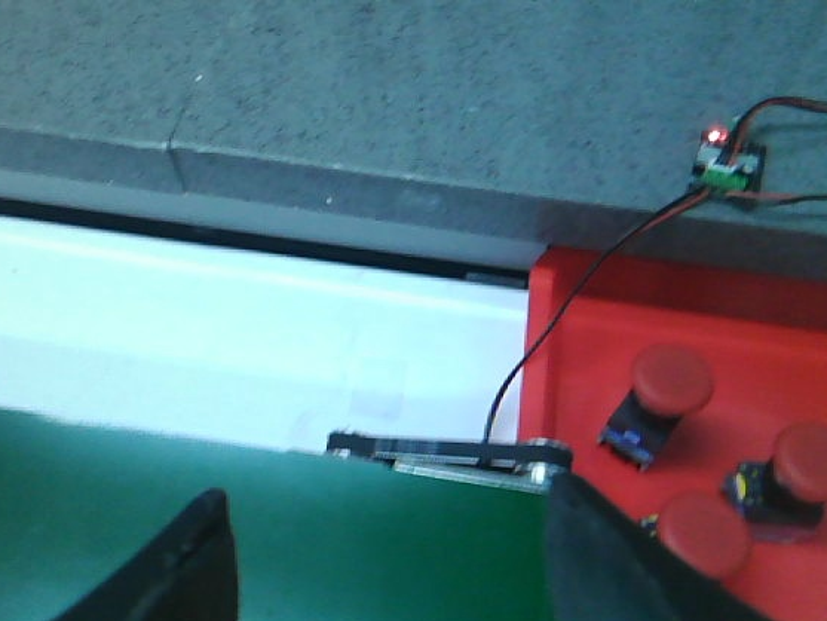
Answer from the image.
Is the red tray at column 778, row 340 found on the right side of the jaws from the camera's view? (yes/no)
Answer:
yes
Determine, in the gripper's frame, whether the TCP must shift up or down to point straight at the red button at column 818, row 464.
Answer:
down
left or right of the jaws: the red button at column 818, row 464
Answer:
right
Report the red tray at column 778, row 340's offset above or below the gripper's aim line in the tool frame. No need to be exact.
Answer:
9 cm down
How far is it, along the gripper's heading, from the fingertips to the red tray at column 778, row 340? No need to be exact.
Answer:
32 cm
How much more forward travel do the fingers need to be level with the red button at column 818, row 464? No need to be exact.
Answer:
18 cm
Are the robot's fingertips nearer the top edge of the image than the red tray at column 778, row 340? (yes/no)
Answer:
no
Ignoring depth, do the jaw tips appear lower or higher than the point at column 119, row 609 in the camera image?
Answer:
higher
